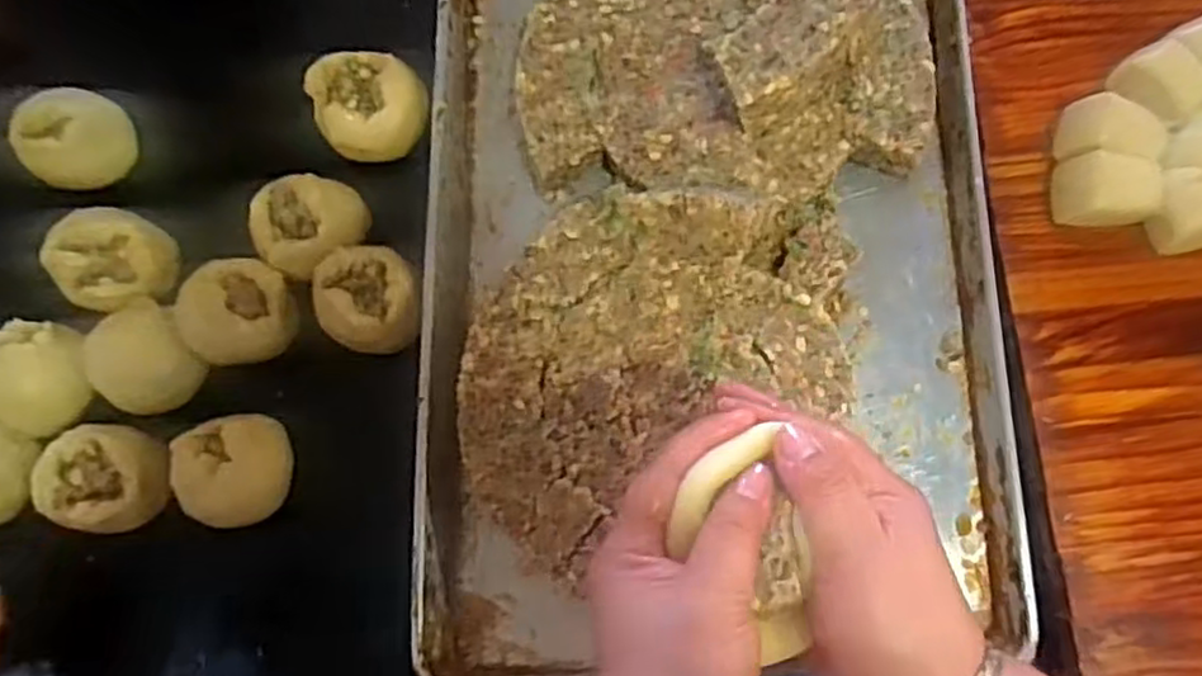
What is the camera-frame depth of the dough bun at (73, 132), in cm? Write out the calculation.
Opposite edges: (7, 138), (139, 138)
Actual size across the view ≈ 9.8 cm
Size in the image = 139 − 7 = 132 px
Focal length ≈ 840 px
Distance = focal length × actual size / size in the image = 840 × 9.8 / 132 = 62.4 cm
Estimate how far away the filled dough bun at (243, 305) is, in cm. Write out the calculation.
Opposite edges: (172, 312), (299, 312)
Actual size across the view ≈ 9.1 cm
Size in the image = 299 − 172 = 127 px
Distance = focal length × actual size / size in the image = 840 × 9.1 / 127 = 60.2 cm
